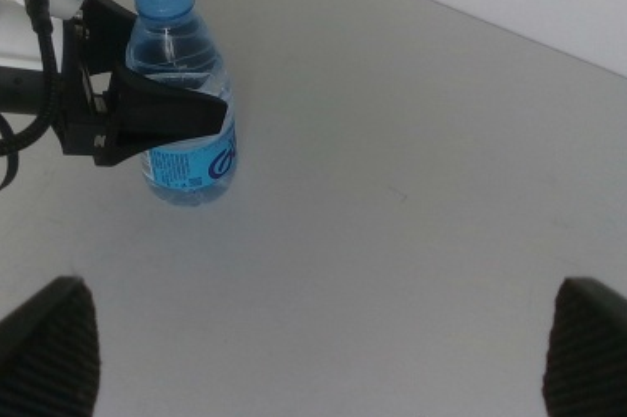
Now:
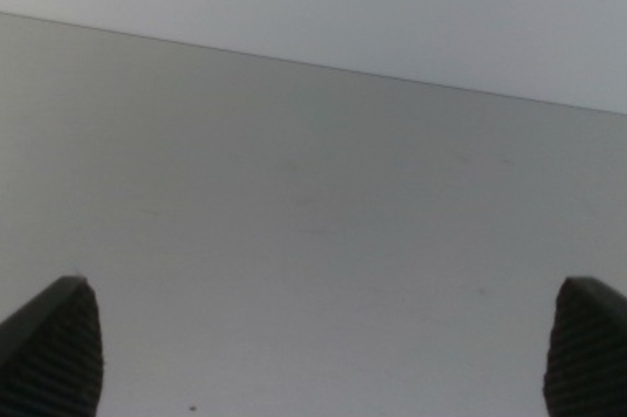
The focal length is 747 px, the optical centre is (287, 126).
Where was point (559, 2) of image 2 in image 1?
out of view
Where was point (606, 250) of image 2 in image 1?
out of view
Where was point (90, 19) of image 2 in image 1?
out of view
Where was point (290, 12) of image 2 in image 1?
out of view
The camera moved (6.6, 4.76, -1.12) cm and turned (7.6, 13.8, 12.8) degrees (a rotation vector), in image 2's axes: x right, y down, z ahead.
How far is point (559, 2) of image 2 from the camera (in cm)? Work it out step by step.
Match in image 1: out of view, so can't triangulate
Estimated depth: about 59.0 cm
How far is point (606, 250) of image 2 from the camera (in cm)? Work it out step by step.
Match in image 1: out of view, so can't triangulate
Estimated depth: about 51.4 cm
